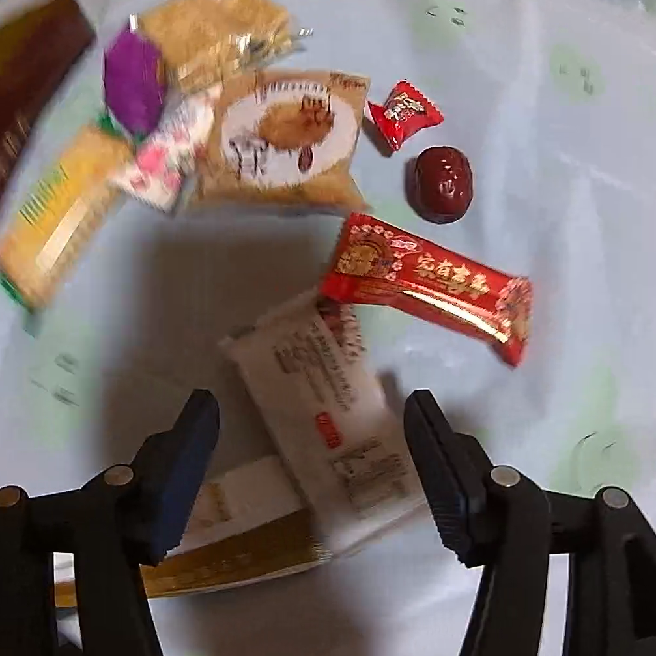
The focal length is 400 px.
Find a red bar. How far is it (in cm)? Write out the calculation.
Location: (423, 285)
Edge pixels: (422, 319), (449, 250)
Size in the image = sqrt((449 - 422)^2 + (319 - 250)^2) = 74 px
Physical size: about 2.5 cm
Distance from the camera = focal length * physical size / size in the image = 400 * 2.5 / 74 = 13.5 cm
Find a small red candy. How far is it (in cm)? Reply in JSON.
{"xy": [400, 112], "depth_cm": 15.3}
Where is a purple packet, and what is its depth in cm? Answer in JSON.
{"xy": [133, 79], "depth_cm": 15.2}
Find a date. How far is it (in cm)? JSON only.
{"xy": [440, 180], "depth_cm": 14.0}
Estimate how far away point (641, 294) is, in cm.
13.4
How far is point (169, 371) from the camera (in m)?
0.14
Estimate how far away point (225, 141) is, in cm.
15.0
